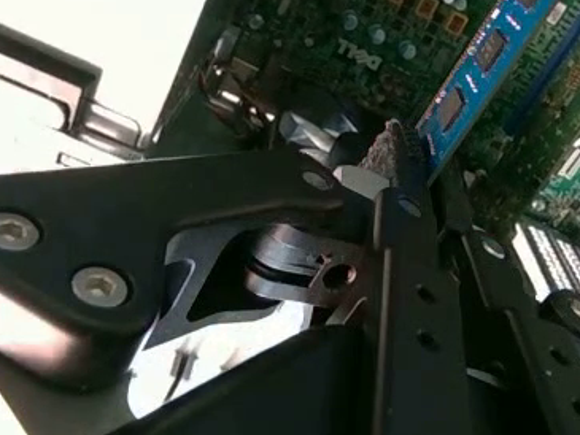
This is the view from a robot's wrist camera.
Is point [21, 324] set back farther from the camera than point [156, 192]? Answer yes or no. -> no
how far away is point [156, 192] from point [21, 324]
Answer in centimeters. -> 3.0
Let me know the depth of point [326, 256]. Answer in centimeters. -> 11.8
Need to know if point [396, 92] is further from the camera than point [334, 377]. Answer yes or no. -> yes
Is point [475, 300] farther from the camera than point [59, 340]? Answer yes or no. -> yes
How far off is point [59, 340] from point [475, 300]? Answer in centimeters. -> 6.9
